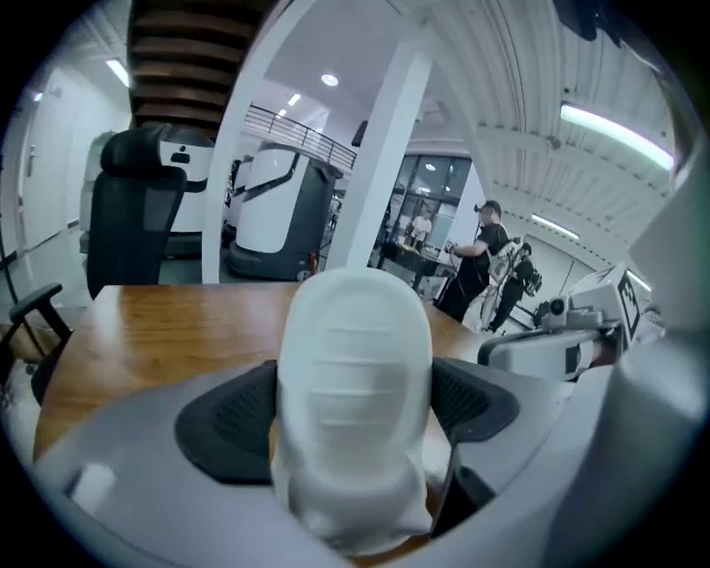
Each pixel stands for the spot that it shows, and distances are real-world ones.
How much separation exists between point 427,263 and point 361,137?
1.43 meters

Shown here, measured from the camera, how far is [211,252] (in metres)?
0.80

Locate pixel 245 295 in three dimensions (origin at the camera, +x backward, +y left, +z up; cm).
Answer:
(-35.4, 25.8, -3.2)

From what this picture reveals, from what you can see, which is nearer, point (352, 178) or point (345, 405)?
point (345, 405)

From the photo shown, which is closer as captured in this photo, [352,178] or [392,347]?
[392,347]

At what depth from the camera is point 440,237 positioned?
5806 millimetres

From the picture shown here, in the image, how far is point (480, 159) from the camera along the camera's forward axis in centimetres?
200.2

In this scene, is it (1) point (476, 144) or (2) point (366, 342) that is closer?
(2) point (366, 342)

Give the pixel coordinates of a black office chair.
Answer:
(131, 216)

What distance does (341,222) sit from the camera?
3.865ft

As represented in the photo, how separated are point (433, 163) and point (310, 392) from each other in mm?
7988

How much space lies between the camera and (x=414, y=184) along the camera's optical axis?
20.348 feet

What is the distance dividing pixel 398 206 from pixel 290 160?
6.42 m

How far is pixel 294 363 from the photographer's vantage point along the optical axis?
0.07 m

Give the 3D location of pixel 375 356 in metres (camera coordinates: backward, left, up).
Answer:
(-0.075, -0.010, -0.035)

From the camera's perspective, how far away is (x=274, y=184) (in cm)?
103.3

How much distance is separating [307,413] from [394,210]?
24.546 ft

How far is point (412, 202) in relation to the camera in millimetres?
6360
